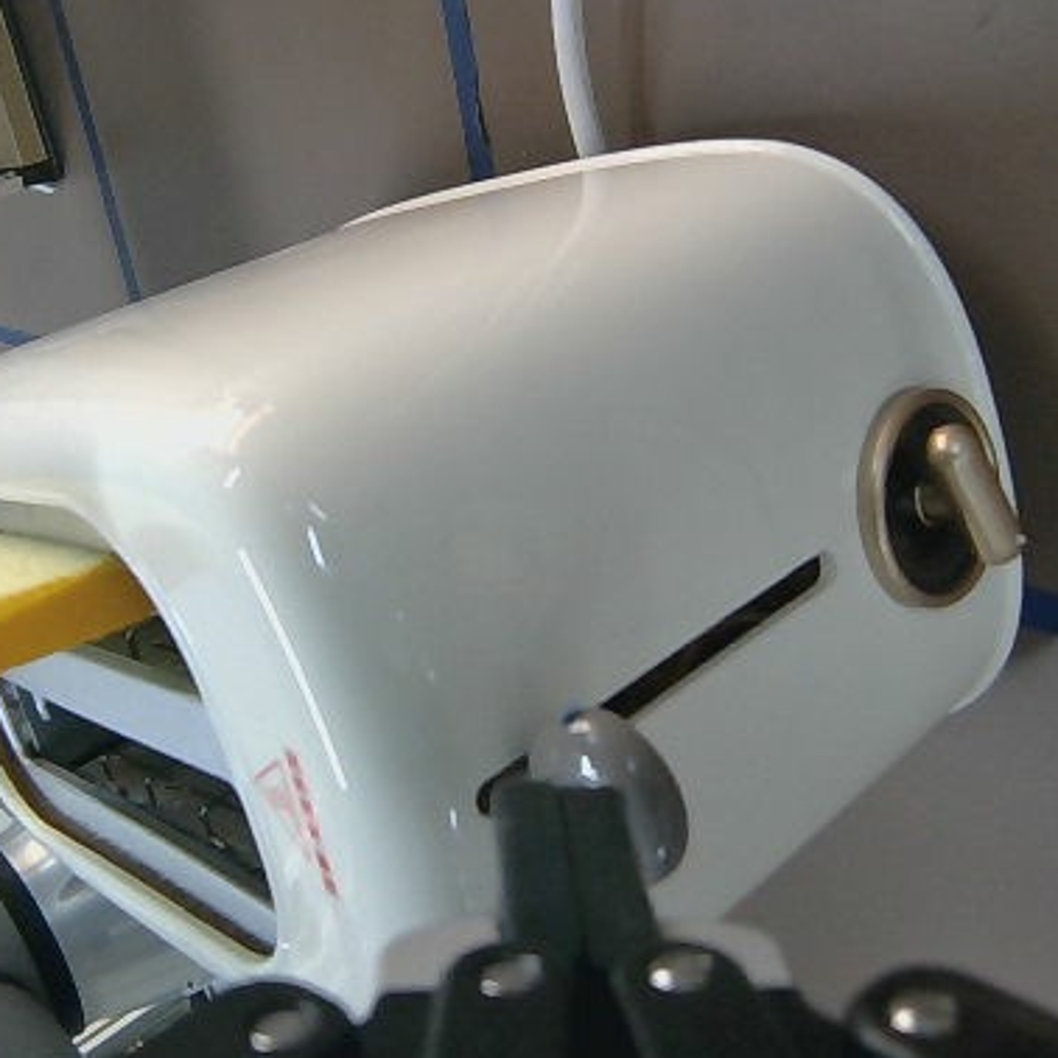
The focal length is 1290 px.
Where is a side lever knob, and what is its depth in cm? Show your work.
Location: (603, 771)
Edges: (554, 727), (686, 844)
Size in the image = sqrt((686 - 554)**2 + (844 - 727)**2) = 176 px
Real size ~ 2.2 cm
Depth = focal length * real size / size in the image = 1290 * 2.2 / 176 = 16.1 cm
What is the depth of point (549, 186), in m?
0.299
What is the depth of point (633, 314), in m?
0.212
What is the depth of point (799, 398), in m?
0.218
